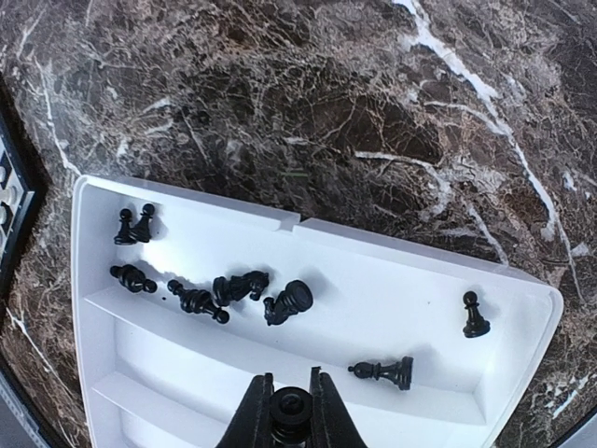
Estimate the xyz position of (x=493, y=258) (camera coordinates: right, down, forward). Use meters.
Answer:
(0.113, 0.018, 0.151)

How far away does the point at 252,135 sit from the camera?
6.98 inches

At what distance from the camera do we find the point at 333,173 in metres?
0.17

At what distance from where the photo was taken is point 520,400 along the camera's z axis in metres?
0.15

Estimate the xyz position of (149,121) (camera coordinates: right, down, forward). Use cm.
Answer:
(-9.4, -6.9, 19.4)

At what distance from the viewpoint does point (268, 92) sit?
0.17 metres

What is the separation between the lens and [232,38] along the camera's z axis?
174 mm

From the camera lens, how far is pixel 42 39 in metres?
0.22

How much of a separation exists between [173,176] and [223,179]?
0.04 m

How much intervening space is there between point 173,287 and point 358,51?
0.580ft

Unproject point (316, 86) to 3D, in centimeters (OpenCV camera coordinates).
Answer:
(1.5, -7.6, 16.5)

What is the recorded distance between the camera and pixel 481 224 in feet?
0.50

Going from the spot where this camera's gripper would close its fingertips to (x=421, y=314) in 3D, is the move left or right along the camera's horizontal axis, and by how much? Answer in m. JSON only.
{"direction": "right", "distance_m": 0.071}

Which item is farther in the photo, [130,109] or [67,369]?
[67,369]

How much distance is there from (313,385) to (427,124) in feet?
0.45

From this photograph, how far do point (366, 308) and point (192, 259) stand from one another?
0.348 ft

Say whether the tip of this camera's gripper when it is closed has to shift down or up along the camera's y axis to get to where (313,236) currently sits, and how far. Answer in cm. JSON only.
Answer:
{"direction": "up", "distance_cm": 4.7}

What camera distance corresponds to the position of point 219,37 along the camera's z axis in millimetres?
176

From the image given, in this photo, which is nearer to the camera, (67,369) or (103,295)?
(103,295)

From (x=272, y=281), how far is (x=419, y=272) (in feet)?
0.26

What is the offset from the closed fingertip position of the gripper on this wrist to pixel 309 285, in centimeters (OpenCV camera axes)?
(1.0, -1.9, 8.0)

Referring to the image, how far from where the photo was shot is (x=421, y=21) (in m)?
0.15

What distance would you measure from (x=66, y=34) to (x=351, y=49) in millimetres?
260

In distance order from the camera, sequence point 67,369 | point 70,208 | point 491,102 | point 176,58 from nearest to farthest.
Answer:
1. point 491,102
2. point 176,58
3. point 70,208
4. point 67,369

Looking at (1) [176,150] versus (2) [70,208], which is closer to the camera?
(1) [176,150]

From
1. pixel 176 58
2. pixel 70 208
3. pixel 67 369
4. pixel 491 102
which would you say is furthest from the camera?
pixel 67 369

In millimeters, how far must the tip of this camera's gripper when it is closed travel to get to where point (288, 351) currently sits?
91
